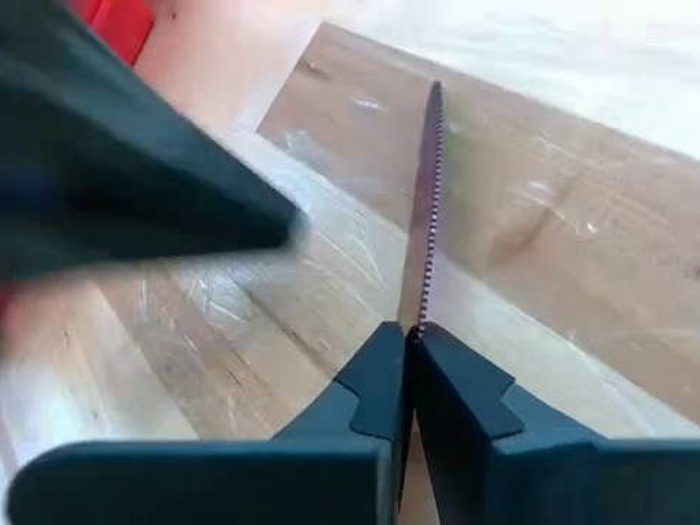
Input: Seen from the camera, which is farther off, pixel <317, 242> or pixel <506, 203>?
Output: Pixel <317, 242>.
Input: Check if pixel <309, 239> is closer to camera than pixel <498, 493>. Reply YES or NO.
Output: NO.
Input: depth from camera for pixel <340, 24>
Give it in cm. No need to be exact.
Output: Approximately 16 cm.
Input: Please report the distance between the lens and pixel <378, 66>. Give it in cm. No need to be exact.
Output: Approximately 14 cm.
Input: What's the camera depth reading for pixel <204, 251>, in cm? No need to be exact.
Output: Approximately 11 cm.
